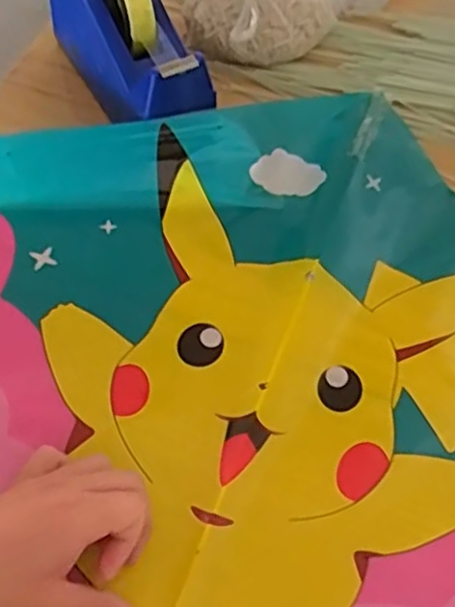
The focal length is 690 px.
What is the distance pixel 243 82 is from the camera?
0.680 meters

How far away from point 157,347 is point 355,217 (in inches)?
8.04

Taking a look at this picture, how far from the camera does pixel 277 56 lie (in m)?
0.679

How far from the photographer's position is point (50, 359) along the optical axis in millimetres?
499

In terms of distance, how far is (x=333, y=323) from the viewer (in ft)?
1.744

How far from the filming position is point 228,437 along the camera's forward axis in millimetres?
476

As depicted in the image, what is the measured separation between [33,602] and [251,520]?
5.80 inches

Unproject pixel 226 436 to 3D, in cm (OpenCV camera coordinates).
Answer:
(-0.1, 9.4, 47.8)

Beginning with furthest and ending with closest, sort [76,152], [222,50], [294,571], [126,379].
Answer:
[222,50]
[76,152]
[126,379]
[294,571]

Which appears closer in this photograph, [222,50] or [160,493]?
[160,493]

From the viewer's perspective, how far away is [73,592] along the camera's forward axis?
391mm

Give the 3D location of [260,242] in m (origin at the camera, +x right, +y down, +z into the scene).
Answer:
(0.027, -0.050, 0.575)

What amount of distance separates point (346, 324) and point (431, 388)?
0.260 feet

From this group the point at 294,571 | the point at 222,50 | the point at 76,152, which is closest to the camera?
the point at 294,571

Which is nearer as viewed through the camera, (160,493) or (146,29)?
(160,493)

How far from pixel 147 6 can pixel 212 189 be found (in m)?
0.154

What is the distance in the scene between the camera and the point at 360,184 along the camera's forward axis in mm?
595

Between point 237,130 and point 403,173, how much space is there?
14.9cm

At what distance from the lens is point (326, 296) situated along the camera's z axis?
53.9 centimetres

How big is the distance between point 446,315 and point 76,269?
298mm

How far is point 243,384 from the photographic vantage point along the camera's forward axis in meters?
0.499

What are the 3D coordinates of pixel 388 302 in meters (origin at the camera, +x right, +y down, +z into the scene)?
(0.129, 0.000, 0.554)

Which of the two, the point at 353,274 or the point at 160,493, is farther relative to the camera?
the point at 353,274
